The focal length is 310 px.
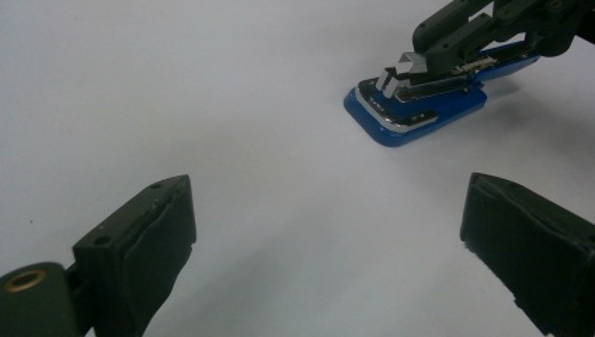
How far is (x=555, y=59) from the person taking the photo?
384mm

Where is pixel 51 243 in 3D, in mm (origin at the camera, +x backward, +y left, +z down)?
(-131, 107, 32)

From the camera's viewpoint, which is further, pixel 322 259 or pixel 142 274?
pixel 322 259

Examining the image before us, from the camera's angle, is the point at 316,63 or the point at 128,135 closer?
the point at 128,135

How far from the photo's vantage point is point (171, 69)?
8.61 inches

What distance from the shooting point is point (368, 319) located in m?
0.139

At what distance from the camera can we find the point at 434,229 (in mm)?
178

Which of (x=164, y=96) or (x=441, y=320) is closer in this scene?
(x=441, y=320)

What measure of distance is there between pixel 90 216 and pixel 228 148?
0.256 ft

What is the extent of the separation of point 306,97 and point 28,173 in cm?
17.1

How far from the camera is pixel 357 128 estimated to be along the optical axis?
22.0 centimetres

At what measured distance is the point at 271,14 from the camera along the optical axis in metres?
0.301

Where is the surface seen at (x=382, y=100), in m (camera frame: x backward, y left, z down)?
(-0.219, -0.061, -0.049)

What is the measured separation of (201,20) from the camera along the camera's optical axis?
0.878ft

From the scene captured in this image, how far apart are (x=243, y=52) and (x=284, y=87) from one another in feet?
0.168

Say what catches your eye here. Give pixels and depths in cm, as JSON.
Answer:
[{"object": "stapler", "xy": [413, 106], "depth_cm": 22.3}]

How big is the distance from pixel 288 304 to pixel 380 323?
0.144 feet

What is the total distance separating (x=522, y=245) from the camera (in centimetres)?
6.9
